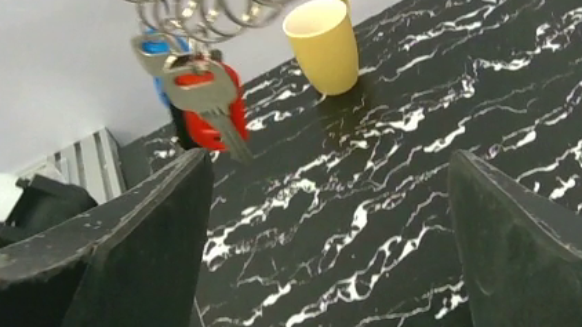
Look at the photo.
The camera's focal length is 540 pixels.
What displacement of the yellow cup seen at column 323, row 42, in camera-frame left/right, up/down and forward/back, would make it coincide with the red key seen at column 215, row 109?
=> Left 0.030 m, down 0.065 m, back 0.432 m
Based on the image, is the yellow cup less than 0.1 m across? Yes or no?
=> Yes
